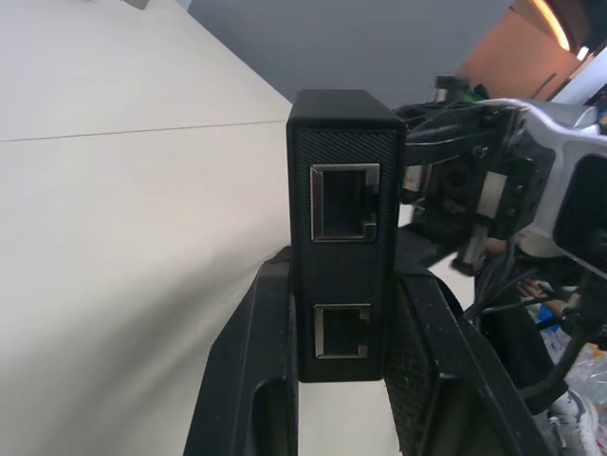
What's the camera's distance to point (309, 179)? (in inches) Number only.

2.7

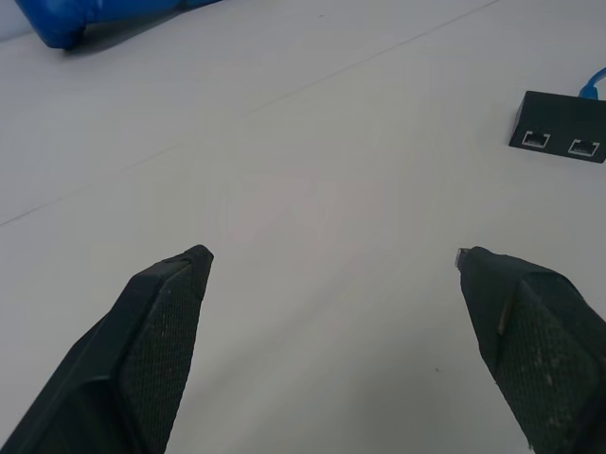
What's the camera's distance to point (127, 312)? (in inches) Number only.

2.6

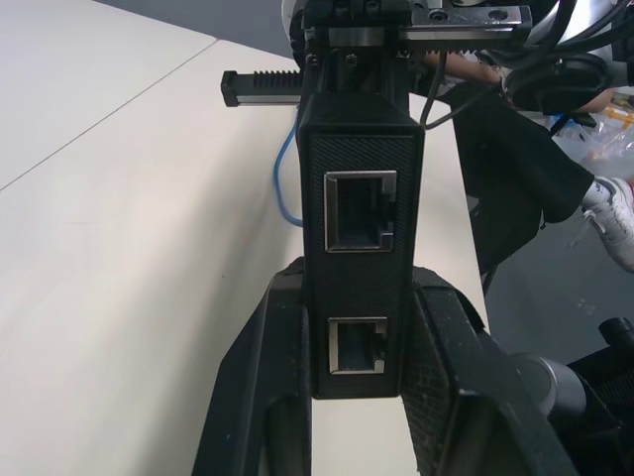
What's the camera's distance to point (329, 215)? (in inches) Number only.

2.7

